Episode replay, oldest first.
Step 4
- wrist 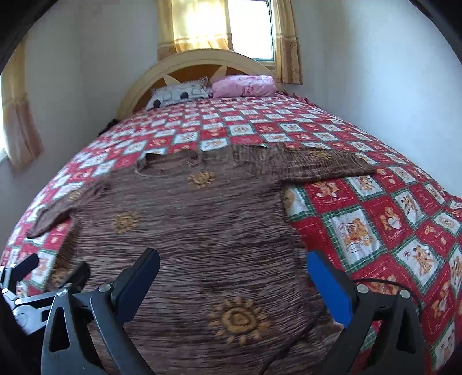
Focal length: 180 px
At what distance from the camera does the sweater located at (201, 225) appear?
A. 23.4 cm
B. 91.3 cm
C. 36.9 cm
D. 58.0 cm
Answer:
A
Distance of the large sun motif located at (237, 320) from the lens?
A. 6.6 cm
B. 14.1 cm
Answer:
B
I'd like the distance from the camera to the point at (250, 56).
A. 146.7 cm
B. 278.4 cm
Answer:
A
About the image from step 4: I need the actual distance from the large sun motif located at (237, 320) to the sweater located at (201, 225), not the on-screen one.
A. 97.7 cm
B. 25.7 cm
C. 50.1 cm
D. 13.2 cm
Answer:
D
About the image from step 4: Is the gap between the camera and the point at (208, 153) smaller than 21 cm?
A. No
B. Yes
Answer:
A
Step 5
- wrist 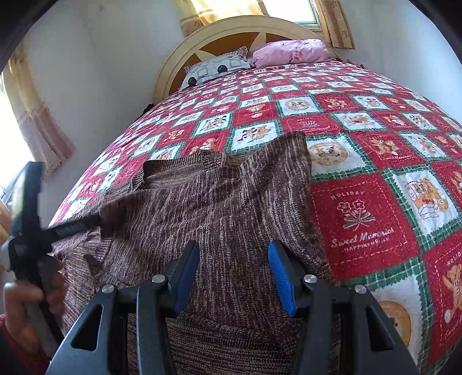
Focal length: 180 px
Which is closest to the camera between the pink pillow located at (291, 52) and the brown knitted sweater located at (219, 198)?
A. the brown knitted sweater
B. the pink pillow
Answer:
A
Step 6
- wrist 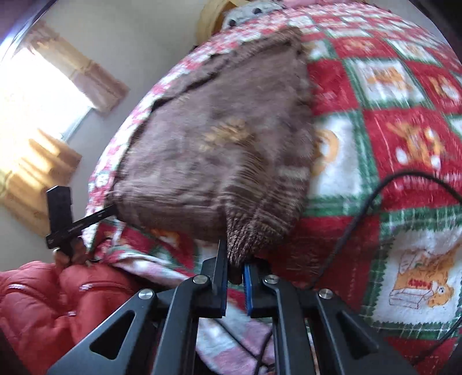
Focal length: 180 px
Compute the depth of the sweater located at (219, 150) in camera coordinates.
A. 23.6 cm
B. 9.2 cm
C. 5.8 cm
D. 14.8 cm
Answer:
D
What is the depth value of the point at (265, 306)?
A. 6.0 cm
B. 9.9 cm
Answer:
A
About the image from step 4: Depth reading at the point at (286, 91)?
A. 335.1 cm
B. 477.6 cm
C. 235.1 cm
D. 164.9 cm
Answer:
D
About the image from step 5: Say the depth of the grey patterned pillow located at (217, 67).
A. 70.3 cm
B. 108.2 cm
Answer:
B
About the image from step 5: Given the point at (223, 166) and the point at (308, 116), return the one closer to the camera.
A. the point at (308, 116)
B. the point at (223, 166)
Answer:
B
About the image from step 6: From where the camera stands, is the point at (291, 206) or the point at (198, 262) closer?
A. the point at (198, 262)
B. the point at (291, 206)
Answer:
B
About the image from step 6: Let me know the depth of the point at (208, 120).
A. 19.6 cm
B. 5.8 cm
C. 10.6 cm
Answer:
A
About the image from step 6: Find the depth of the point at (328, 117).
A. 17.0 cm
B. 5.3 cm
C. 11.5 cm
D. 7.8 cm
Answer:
C
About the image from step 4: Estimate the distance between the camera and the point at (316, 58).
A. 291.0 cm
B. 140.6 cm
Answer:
B
